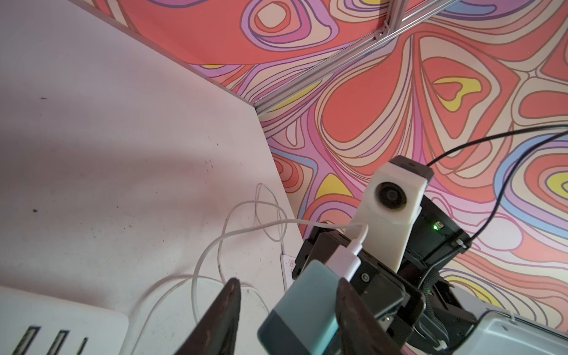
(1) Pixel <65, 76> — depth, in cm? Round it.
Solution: 20 centimeters.
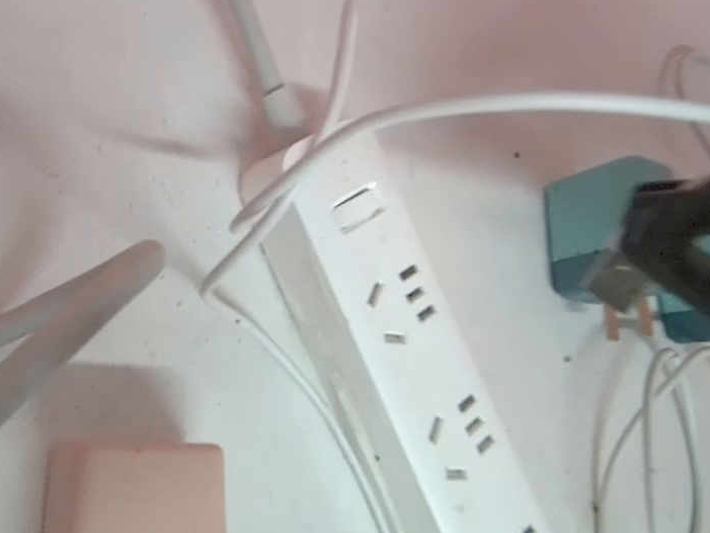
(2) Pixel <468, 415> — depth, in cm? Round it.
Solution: 22 centimeters.
